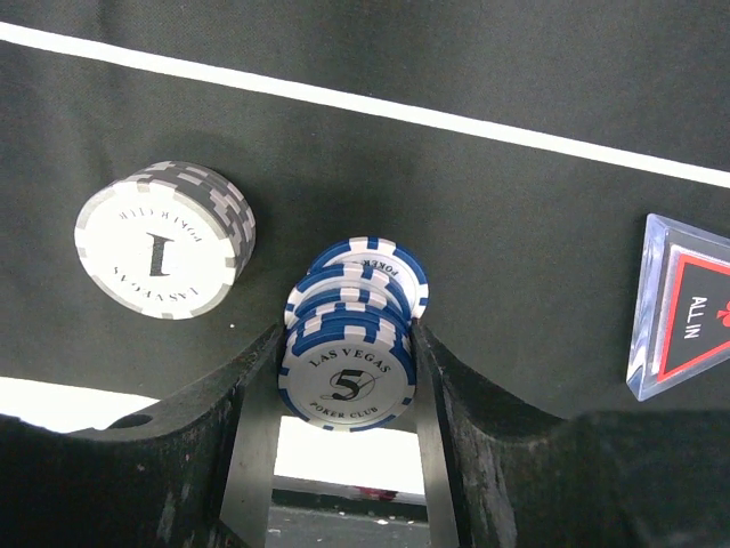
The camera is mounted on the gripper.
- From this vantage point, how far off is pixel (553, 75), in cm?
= 11.2
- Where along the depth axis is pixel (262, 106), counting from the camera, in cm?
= 11.7
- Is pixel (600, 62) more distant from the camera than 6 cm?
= yes
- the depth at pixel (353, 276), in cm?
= 13.1
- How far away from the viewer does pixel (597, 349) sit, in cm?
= 16.1
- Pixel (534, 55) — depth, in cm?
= 11.0
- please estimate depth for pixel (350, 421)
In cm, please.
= 13.4
